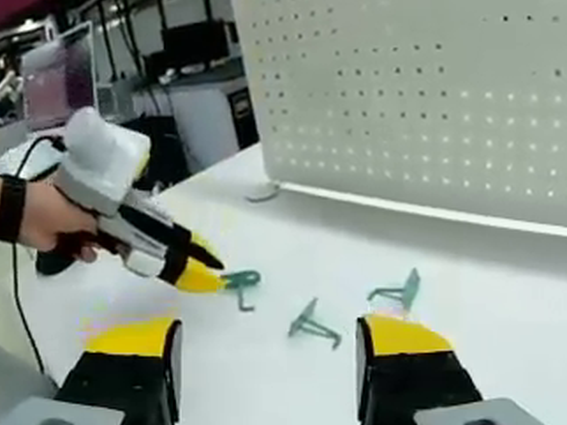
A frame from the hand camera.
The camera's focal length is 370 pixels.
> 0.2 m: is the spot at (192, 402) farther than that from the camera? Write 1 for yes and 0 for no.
1
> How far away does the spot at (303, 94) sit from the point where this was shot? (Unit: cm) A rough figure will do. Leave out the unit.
48
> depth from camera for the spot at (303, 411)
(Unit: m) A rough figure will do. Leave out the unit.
0.24
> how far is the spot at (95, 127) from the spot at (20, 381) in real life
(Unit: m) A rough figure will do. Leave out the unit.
0.24
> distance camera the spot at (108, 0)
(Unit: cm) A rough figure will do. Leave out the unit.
440
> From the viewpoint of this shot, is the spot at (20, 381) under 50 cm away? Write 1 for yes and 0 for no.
1
